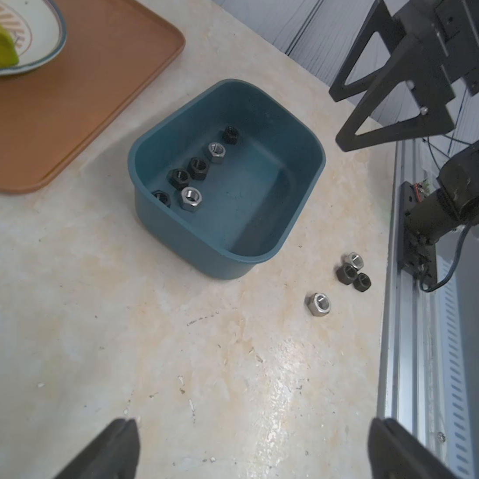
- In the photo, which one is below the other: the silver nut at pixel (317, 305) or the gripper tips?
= The gripper tips.
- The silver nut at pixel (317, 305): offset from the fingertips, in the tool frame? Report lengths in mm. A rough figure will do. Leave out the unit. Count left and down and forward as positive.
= -83, +106, +213
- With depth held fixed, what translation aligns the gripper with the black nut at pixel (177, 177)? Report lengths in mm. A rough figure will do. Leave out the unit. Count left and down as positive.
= +78, -12
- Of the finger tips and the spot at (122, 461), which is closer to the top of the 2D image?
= The finger tips.
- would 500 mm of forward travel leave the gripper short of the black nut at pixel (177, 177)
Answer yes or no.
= No.
